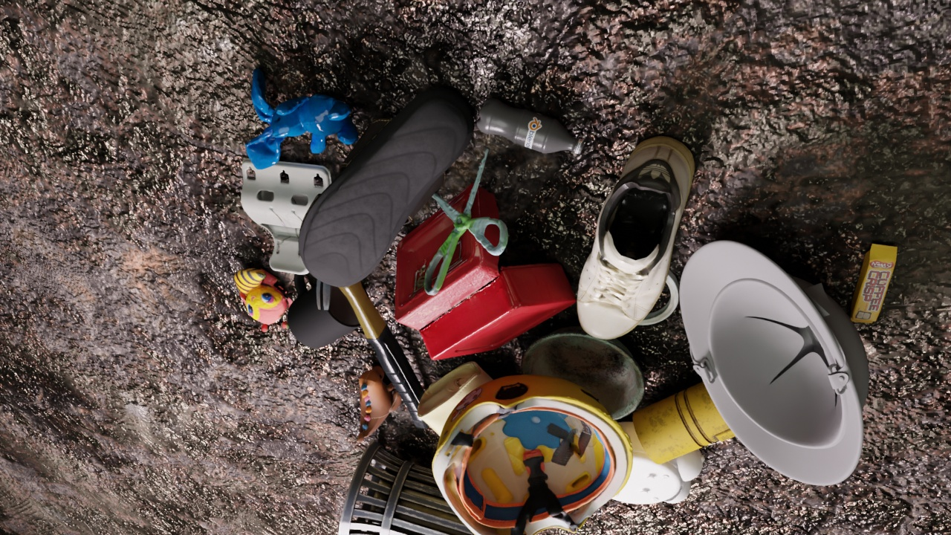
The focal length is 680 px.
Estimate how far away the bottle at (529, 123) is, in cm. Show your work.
Edges: (479, 112), (581, 146)
Actual span across the view: about 11.0 cm
Span in pixels = sqrt((581 - 479)^2 + (146 - 112)^2) = 108 px
Distance = focal length * actual span / span in pixels = 680 * 11.0 / 108 = 69.3 cm
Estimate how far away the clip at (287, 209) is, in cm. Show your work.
Edges: (285, 162), (285, 273)
Actual span across the view: about 14.0 cm
Span in pixels = 273 - 162 = 111 px
Distance = focal length * actual span / span in pixels = 680 * 14.0 / 111 = 85.8 cm
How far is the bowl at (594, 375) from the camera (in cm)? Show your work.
Edges: (530, 345), (641, 401)
Actual span across the view: about 15.8 cm
Span in pixels = sqrt((641 - 530)^2 + (401 - 345)^2) = 124 px
Distance = focal length * actual span / span in pixels = 680 * 15.8 / 124 = 86.6 cm
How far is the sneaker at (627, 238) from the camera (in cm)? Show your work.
Edges: (649, 138), (623, 335)
Actual span across the view: about 20.4 cm
Span in pixels = sqrt((649 - 623)^2 + (335 - 138)^2) = 199 px
Distance = focal length * actual span / span in pixels = 680 * 20.4 / 199 = 69.7 cm
